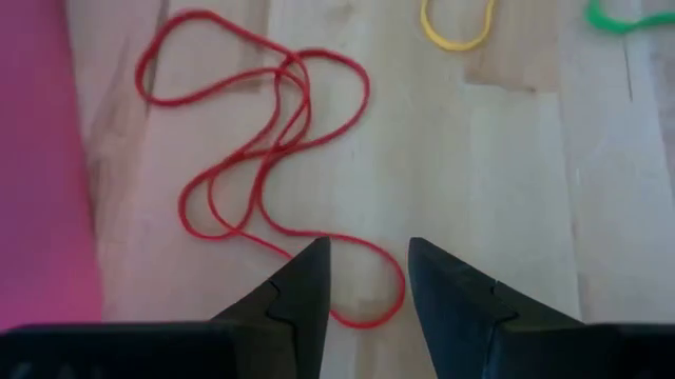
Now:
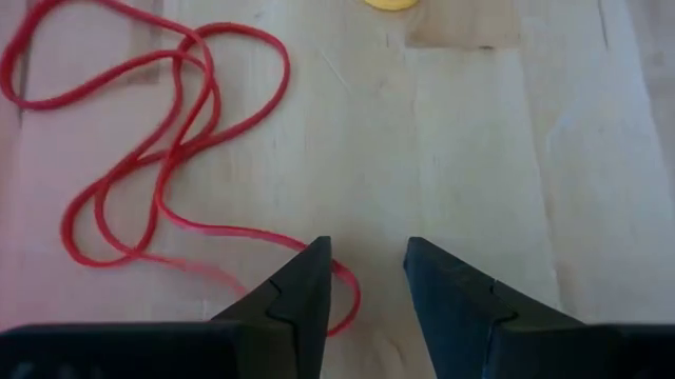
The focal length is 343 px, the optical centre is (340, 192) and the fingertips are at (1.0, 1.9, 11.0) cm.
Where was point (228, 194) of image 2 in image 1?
[311, 193]
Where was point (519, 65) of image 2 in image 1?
[556, 107]
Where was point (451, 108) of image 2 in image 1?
[498, 137]
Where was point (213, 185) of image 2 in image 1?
[300, 184]
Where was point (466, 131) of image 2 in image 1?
[509, 156]
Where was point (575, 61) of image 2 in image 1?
[603, 109]
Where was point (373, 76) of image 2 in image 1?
[435, 104]
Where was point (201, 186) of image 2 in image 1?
[291, 183]
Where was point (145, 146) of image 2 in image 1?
[250, 144]
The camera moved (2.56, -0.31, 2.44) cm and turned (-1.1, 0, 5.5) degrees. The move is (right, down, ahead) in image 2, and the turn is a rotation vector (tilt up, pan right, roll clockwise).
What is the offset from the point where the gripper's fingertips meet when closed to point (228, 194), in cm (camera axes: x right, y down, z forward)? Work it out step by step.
Match in image 1: (311, 193)
Lens distortion: small
Without the rotation = (311, 193) rotated by (1.1, 0, -5.5) degrees = (311, 189)
Parallax in x = 311 - 228 = 83 px
Pixels from centre = 311 - 340 = -29 px
Depth = (focal length * move right - pixels from centre * move ahead) / parallax = (343 * 2.56 - (-29) * 2.44) / 83 = (878.08 - (-70.76)) / 83 = 948.84 / 83 = 11.4 cm
Right of the camera = (x - centre x) * depth / focal length = (228 - 340) * 11.4 / 343 = -3.7 cm
Down from the camera = (y - centre y) * depth / focal length = (194 - 192) * 11.4 / 343 = 0.1 cm
From the fingertips = (right, down, depth) - fingertips = (-3.7, 0.1, 11.4) - (1.0, 1.9, 11.0) = (-4.7, -1.8, 0.4) cm
Would the fingertips close on that exact spot? maybe
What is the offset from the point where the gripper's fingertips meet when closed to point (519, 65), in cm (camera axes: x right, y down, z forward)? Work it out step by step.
Match in image 1: (556, 107)
Lens distortion: small
Without the rotation = (556, 107) rotated by (1.1, 0, -5.5) degrees = (548, 80)
Parallax in x = 548 - 519 = 29 px
Pixels from centre = 548 - 340 = 208 px
Depth = (focal length * move right - pixels from centre * move ahead) / parallax = (343 * 2.56 - 208 * 2.44) / 29 = (878.08 - 507.52) / 29 = 370.56 / 29 = 12.8 cm
Right of the camera = (x - centre x) * depth / focal length = (519 - 340) * 12.8 / 343 = 6.7 cm
Down from the camera = (y - centre y) * depth / focal length = (65 - 192) * 12.8 / 343 = -4.7 cm
From the fingertips = (right, down, depth) - fingertips = (6.7, -4.7, 12.8) - (1.0, 1.9, 11.0) = (5.7, -6.6, 1.8) cm
Would the fingertips close on that exact spot? no
